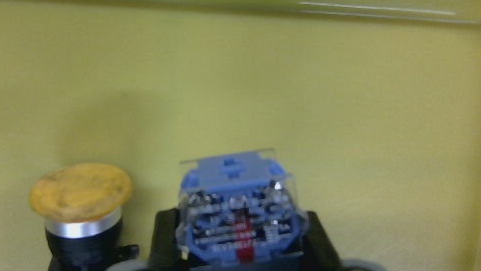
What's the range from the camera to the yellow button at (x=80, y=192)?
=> 17.9 centimetres.
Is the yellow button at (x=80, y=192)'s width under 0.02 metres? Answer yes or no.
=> No.
